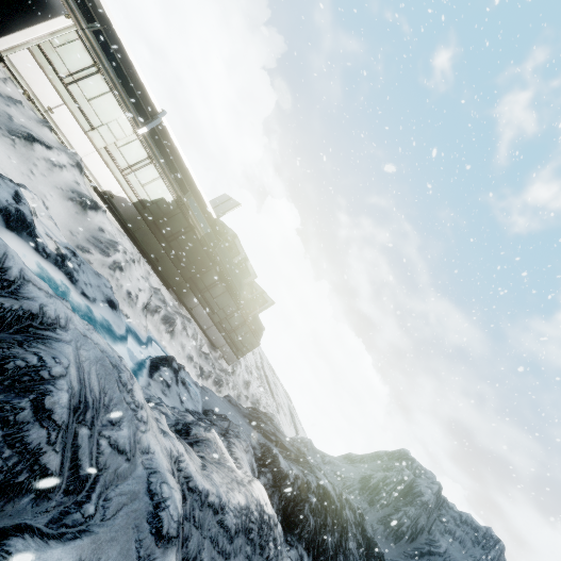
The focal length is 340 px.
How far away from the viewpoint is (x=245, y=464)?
7.94 metres

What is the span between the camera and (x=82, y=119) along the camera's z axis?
14434 mm

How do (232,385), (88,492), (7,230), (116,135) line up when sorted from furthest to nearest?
(232,385), (116,135), (7,230), (88,492)

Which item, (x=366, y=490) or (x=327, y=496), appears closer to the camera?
(x=327, y=496)

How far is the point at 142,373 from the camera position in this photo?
9.48m

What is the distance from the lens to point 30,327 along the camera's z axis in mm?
2645

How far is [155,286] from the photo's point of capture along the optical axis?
54.7ft

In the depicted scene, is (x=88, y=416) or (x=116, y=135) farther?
(x=116, y=135)

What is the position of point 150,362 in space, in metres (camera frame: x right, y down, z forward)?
(-3.99, 2.56, 10.58)

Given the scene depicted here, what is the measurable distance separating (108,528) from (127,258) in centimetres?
1148

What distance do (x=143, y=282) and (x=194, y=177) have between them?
9.13 meters

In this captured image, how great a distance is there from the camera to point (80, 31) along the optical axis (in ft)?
44.8

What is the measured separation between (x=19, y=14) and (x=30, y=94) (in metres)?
2.38

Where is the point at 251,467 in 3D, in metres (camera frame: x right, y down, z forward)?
(-0.79, 5.20, 9.16)

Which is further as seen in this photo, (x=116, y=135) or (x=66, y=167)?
(x=116, y=135)

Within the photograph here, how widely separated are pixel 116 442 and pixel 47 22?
16.1 m

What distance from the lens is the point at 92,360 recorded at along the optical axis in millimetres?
3049

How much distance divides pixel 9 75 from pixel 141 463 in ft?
51.8

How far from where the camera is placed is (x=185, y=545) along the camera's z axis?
3.25m

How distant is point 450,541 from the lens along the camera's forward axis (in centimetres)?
2623

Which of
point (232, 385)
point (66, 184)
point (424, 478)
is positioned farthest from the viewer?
point (424, 478)

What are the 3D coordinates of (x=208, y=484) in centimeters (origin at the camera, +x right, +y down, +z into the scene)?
(-85, 243, 394)

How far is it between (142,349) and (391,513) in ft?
86.0
